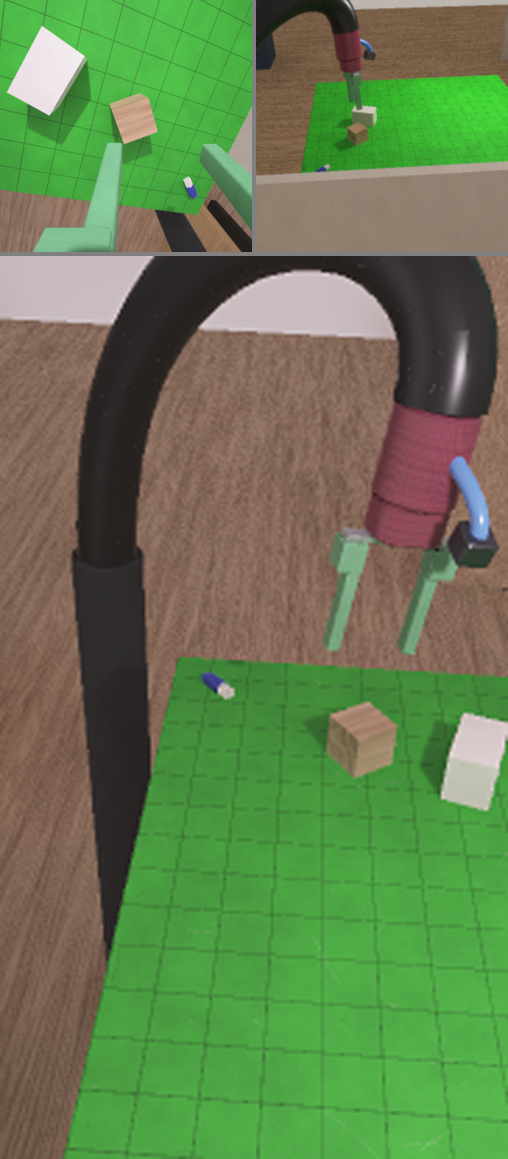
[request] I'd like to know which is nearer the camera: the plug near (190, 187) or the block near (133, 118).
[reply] block
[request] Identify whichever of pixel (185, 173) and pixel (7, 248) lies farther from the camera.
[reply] pixel (7, 248)
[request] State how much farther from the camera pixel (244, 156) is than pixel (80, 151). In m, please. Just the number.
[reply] 0.356
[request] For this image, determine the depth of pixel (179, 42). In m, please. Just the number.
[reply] 0.227
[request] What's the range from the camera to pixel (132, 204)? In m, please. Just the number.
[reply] 0.295
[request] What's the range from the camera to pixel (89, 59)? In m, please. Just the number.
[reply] 0.216
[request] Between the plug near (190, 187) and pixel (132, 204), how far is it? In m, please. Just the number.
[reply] 0.104
